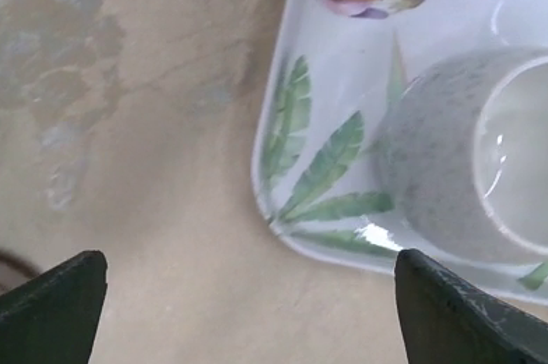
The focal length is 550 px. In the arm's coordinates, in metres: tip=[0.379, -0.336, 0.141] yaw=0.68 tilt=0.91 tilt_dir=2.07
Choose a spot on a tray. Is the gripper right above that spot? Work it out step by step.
Tray: pixel (294, 132)
Spot straight below the gripper: (203, 234)
Offset right in the image ≈ 0.044 m
Offset up in the image ≈ 0.051 m
Image right, in the arm's axes = (cos(yaw), sin(yaw)) = (cos(0.68), sin(0.68)) = (0.778, 0.629)
Image up, in the arm's axes = (-sin(yaw), cos(yaw)) = (-0.629, 0.778)
Move = offset right × image right + offset up × image up = 0.044 × (0.778, 0.629) + 0.051 × (-0.629, 0.778) = (0.002, 0.067) m
Goal = tip + move = (0.379, -0.336) + (0.002, 0.067) = (0.381, -0.269) m
Distance to move = √(0.002² + 0.067²) = 0.067 m
Lined up (within 0.02 m)? 0.067 ≥ 0.02, so no
